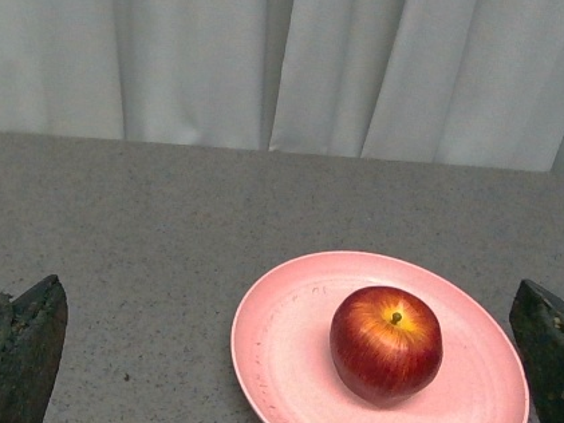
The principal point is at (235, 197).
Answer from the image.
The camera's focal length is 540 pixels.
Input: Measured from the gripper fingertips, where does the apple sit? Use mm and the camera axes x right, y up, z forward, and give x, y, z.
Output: (95, -75, 267)
